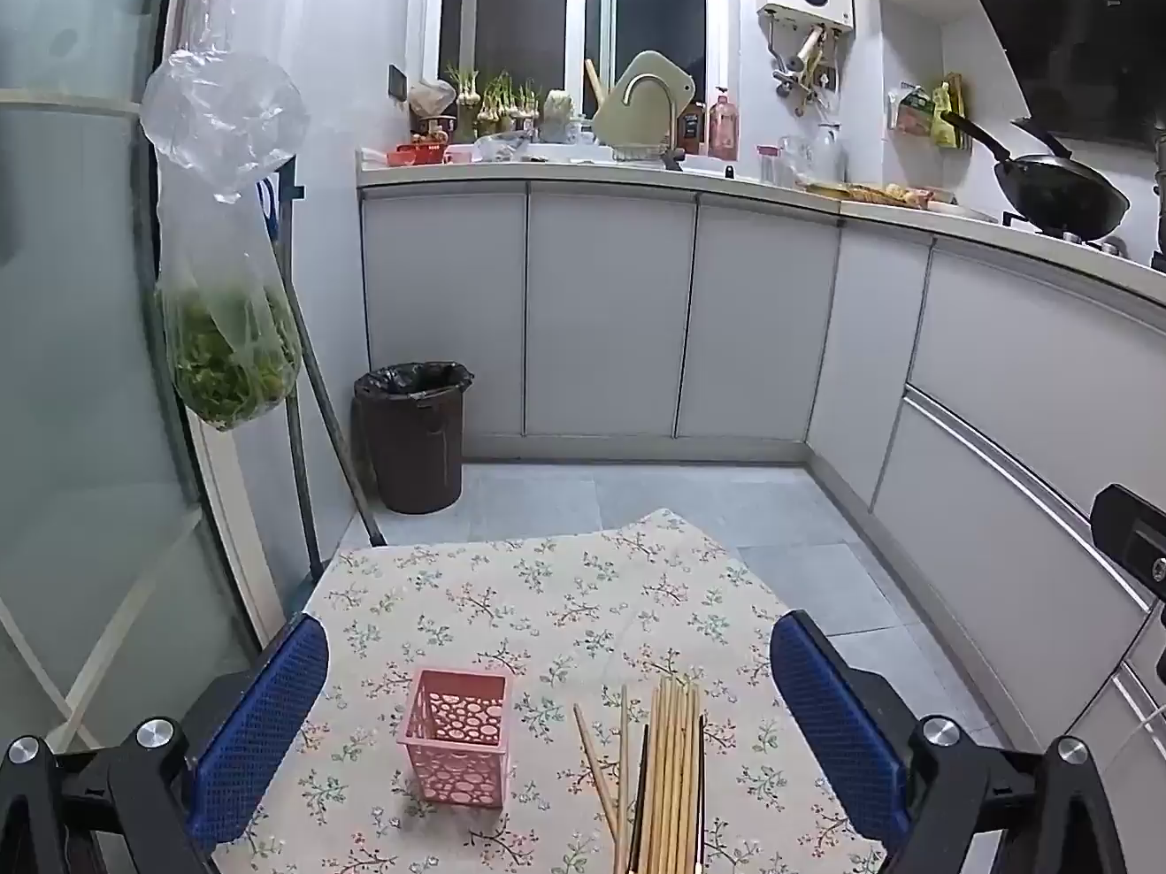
Measured from the camera, the closer of the pink box and the dark bin is the pink box.
The maximum extent of the dark bin is roughly 36.6 cm.
The dark bin measures 22.0 cm across.
distance from the dark bin at x=407, y=406 to the stick at x=623, y=785 is roughly 90.1 cm
